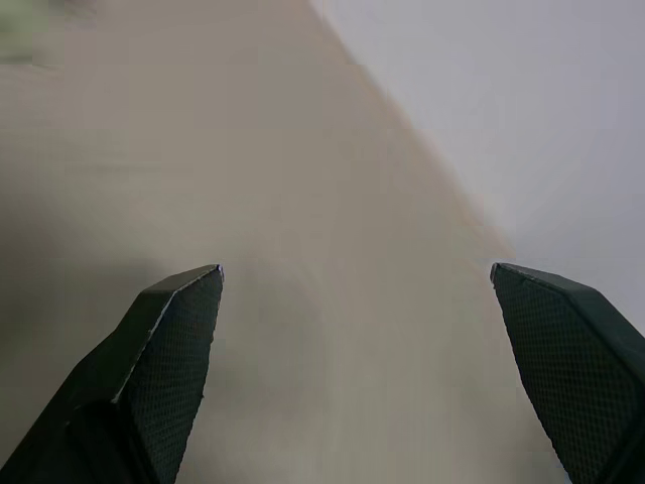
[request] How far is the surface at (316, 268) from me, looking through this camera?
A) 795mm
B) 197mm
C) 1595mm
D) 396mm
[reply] B
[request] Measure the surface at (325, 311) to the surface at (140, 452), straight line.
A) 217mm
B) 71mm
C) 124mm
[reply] C
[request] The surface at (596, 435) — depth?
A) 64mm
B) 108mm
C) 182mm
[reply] A
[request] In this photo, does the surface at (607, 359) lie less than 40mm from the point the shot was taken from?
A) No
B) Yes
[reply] A
